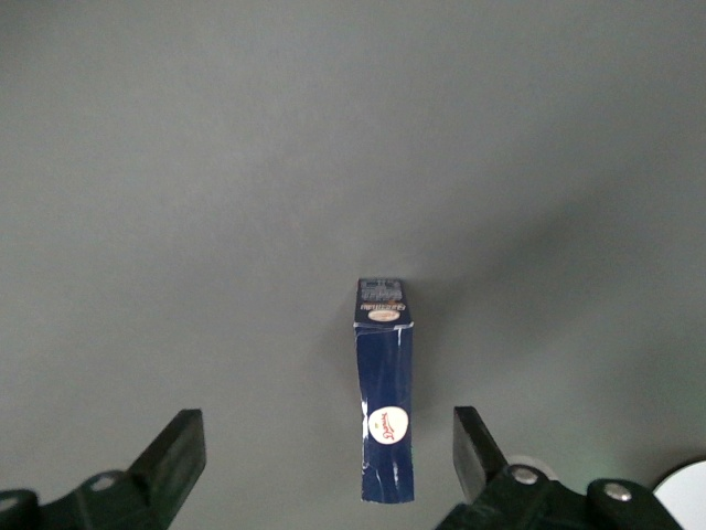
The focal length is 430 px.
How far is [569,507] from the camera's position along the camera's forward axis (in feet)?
0.32

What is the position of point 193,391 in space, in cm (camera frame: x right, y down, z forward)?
(-14.4, 10.7, 37.7)

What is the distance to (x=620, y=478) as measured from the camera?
1.248 ft

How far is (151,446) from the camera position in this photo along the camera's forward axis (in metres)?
0.12

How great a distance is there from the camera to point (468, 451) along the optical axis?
124 mm

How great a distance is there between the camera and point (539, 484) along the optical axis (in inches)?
3.93

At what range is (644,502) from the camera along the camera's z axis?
3.58 inches

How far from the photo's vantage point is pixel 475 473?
0.12 metres

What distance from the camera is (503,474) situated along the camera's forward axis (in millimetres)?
105

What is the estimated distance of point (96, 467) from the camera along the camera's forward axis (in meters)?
0.40
